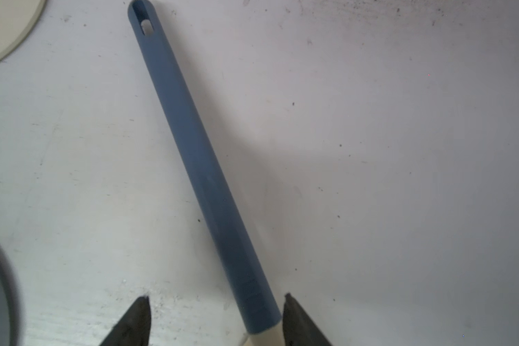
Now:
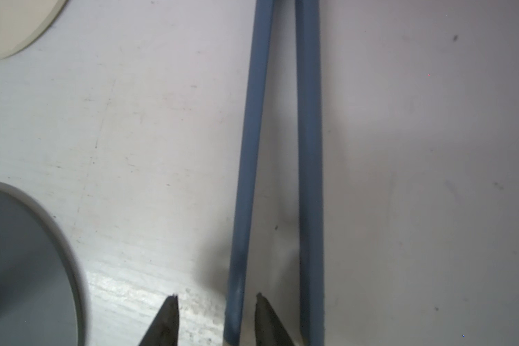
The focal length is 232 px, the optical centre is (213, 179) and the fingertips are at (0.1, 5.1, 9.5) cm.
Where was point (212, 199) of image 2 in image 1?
[146, 205]
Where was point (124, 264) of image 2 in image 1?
[63, 267]
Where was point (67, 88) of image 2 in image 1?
[14, 114]
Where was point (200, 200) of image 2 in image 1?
[136, 206]
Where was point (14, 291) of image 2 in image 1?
out of view
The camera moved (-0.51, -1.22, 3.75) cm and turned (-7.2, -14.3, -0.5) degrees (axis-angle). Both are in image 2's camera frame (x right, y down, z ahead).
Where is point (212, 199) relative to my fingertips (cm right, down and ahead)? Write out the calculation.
Match in image 1: (146, 205)
Lens distortion: small
Without the rotation = (146, 205) rotated by (7.2, 14.3, 0.5) degrees = (206, 175)
Disparity in y = 175 - 199 = -24 px
Pixels from centre = 175 - 179 = -4 px
Depth = (focal length * move down - pixels from centre * move ahead) / disparity = (232 * (-1.22) - (-4) * 3.75) / (-24) = (-283.04 - (-15)) / (-24) = -268.04 / (-24) = 11.2 cm
Right of the camera = (x - centre x) * depth / focal length = (212 - 213) * 11.2 / 232 = 0.0 cm
Down from the camera = (y - centre y) * depth / focal length = (199 - 179) * 11.2 / 232 = 1.0 cm
From the fingertips = (right, down, depth) - fingertips = (0.0, 1.0, 11.2) - (0.1, 5.1, 9.5) = (-0.1, -4.1, 1.7) cm
If I closed now, would that point be between the fingertips? no
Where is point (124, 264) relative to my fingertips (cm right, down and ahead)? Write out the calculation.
Match in image 1: (63, 267)
Lens distortion: small
Without the rotation = (63, 267) rotated by (7.2, 14.3, 0.5) degrees = (138, 226)
Disparity in y = 226 - 264 = -38 px
Pixels from centre = 226 - 179 = 47 px
Depth = (focal length * move down - pixels from centre * move ahead) / disparity = (232 * (-1.22) - 47 * 3.75) / (-38) = (-283.04 - 176.25) / (-38) = -459.29 / (-38) = 12.1 cm
Right of the camera ~ -4.7 cm
Down from the camera ~ 4.2 cm
From the fingertips = (right, down, depth) - fingertips = (-4.7, 4.2, 12.1) - (0.1, 5.1, 9.5) = (-4.8, -0.9, 2.6) cm
If I closed now, would that point be between the fingertips? no
